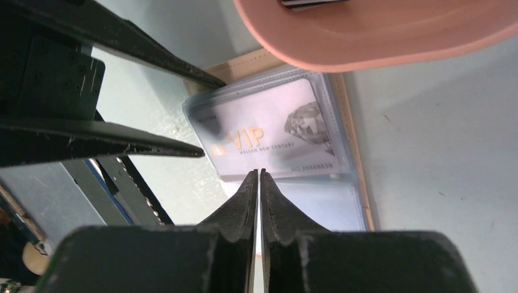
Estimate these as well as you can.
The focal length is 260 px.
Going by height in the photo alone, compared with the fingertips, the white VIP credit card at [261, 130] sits higher.
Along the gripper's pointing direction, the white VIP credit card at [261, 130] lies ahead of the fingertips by 2.1 cm.
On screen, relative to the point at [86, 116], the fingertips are lower.
